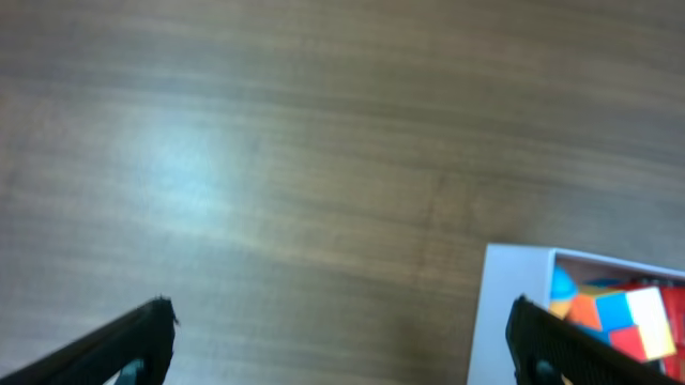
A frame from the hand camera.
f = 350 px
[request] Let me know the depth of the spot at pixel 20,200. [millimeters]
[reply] 298 millimeters
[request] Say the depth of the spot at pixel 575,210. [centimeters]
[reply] 31.5 centimeters
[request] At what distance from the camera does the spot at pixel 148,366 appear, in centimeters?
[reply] 8.4 centimeters
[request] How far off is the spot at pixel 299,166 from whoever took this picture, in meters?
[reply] 0.310 meters
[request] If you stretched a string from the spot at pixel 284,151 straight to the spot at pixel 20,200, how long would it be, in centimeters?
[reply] 23.1 centimeters
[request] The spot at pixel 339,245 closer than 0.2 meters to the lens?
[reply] no
